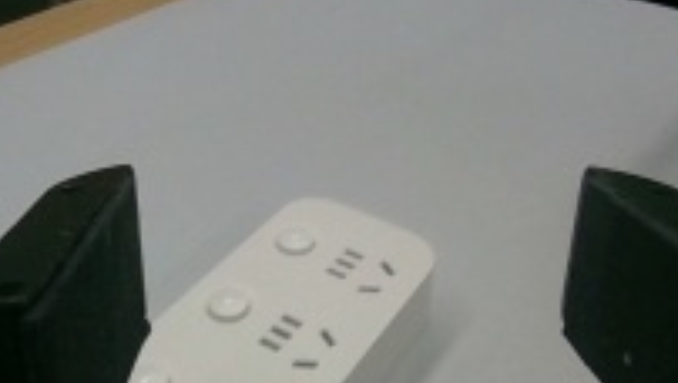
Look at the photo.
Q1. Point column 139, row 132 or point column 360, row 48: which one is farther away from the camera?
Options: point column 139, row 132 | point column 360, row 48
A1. point column 360, row 48

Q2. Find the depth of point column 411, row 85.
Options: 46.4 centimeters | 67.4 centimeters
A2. 46.4 centimeters

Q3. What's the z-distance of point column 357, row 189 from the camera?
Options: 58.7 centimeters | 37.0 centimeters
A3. 37.0 centimeters

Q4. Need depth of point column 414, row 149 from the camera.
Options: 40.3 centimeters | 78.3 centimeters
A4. 40.3 centimeters

